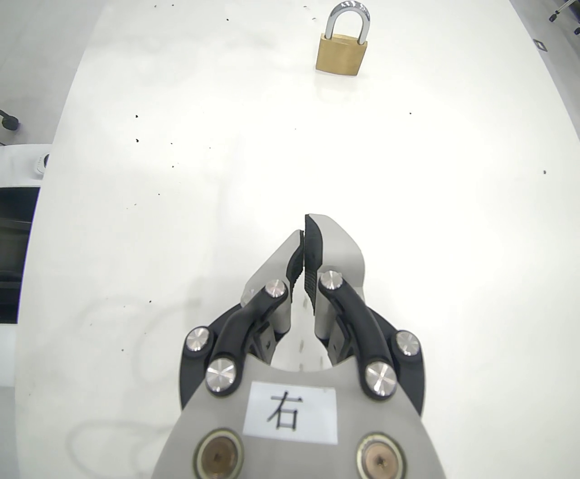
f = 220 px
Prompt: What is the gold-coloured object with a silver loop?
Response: It is a padlock.

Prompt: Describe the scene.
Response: A grey and black gripper reaches over a white table with its jaws nearly closed. A brass padlock with a silver shackle sits near the far side of the table. The rest of the tabletop is mostly bare, with a few small dark specks.

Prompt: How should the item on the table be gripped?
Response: By the sides of its body.

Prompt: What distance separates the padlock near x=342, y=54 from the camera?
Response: roughly 21 cm

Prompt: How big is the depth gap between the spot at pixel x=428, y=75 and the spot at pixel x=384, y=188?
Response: roughly 4 cm

